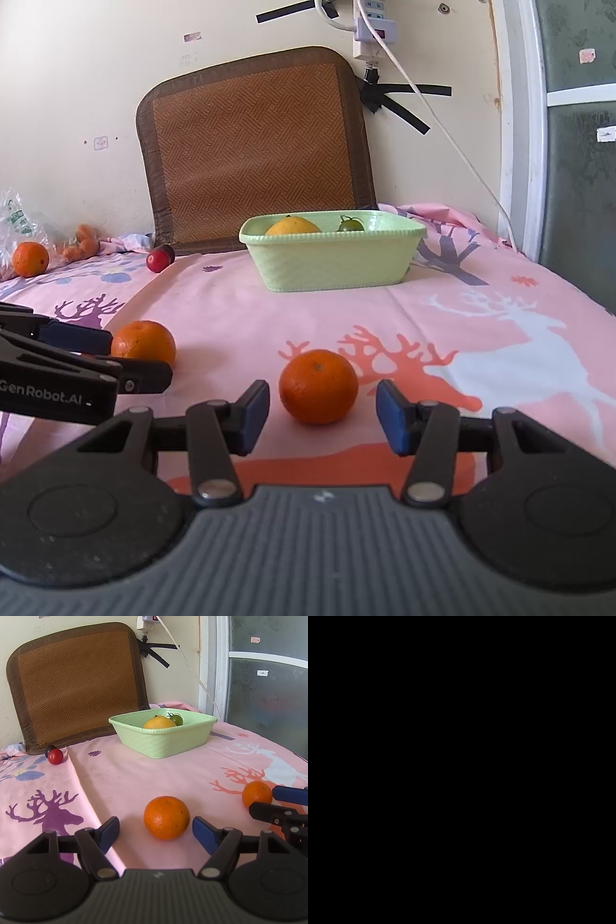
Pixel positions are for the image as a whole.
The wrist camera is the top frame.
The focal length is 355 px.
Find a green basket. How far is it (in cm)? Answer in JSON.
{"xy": [334, 265], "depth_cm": 30.1}
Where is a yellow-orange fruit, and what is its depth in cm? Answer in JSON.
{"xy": [293, 226], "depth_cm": 30.3}
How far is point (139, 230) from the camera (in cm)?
59.4
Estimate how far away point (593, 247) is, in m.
0.369
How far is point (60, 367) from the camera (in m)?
0.106
